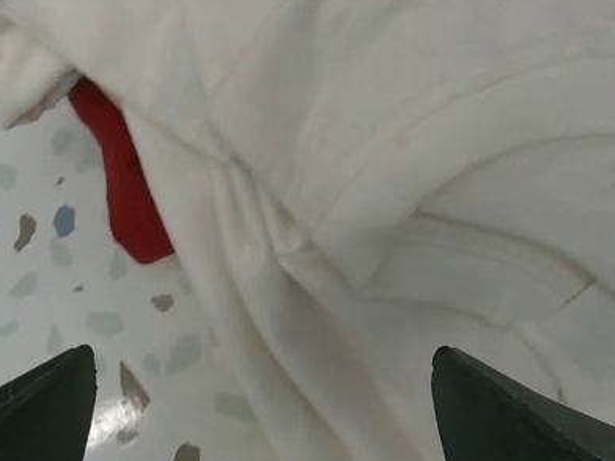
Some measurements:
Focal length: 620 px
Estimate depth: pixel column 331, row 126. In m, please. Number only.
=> 0.198
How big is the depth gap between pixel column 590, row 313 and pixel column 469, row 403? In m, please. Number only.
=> 0.077
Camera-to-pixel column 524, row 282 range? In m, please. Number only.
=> 0.202
